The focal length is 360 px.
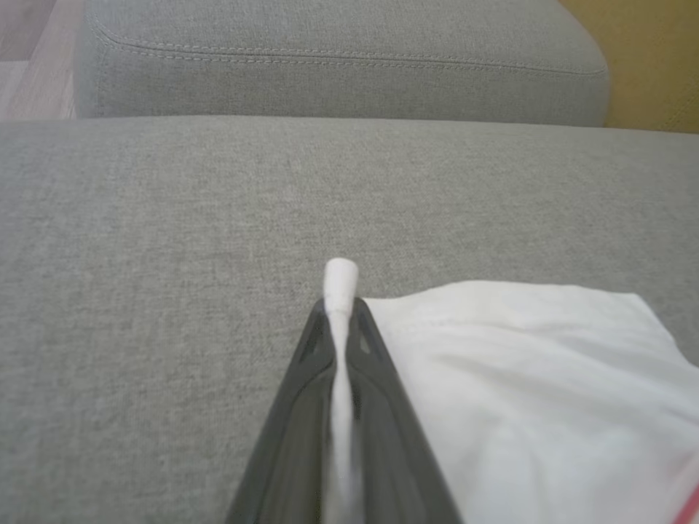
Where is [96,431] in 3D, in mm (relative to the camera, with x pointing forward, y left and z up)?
(76, 58, -39)

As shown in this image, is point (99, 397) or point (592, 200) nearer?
point (99, 397)

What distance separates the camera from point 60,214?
0.111 meters

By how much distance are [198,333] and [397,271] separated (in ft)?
0.202

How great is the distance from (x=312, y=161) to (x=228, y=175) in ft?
0.111

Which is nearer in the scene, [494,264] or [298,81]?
[494,264]

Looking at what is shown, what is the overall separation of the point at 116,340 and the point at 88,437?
0.079 feet

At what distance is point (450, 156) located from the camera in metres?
0.164

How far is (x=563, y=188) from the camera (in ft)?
0.526

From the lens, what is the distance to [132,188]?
4.85 inches

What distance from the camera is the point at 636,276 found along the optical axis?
133 millimetres

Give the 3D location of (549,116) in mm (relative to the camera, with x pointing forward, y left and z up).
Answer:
(404, -223, 162)

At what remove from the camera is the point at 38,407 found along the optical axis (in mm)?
77

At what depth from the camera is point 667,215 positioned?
161 millimetres

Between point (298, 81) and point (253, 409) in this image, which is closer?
point (253, 409)

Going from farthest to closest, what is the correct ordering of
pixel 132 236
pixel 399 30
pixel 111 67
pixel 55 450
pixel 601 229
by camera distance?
pixel 399 30
pixel 111 67
pixel 601 229
pixel 132 236
pixel 55 450

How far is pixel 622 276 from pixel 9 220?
211 millimetres

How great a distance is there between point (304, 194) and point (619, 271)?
0.395 feet

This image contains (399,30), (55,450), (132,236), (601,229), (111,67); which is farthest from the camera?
(399,30)

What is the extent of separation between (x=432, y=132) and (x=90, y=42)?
26.4 cm

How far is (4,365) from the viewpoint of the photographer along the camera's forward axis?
0.081m

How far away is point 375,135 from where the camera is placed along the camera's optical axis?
0.168m

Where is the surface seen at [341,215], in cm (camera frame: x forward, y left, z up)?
(12.9, 0.3, 1.7)
